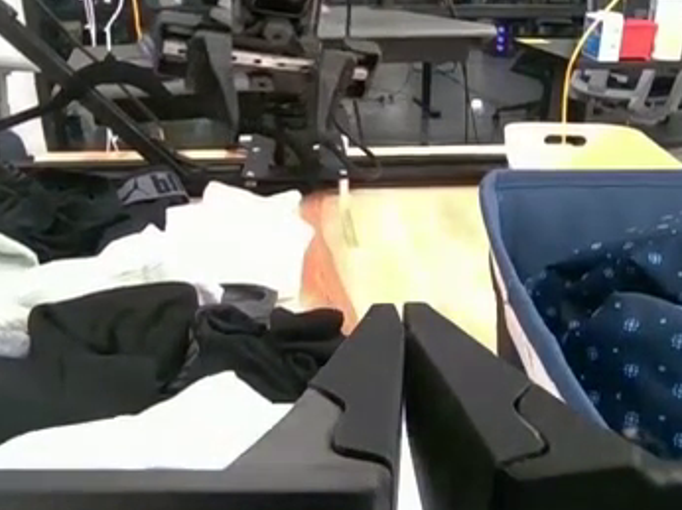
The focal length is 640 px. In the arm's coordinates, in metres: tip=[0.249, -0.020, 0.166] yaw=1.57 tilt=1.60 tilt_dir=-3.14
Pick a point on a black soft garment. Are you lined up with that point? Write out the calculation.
Black soft garment: at (276, 353)
Where the gripper would land if lowered straight down: below the image
Error right in the image ≈ -0.053 m
Error up in the image ≈ 0.230 m
Image right, in the arm's axes = (cos(yaw), sin(yaw)) = (cos(1.57), sin(1.57)) = (0.001, 1.000)
Image up, in the arm's axes = (-sin(yaw), cos(yaw)) = (-1.000, 0.001)
Move = error right × image right + error up × image up = -0.053 × (0.001, 1.000) + 0.230 × (-1.000, 0.001) = (-0.230, -0.053) m
New position = tip + move = (0.249, -0.020) + (-0.230, -0.053) = (0.019, -0.073) m
Length of the move = √((-0.230)² + (-0.053)²) = 0.236 m
Lined up (within 0.02 m)? 0.236 ≥ 0.02, so no
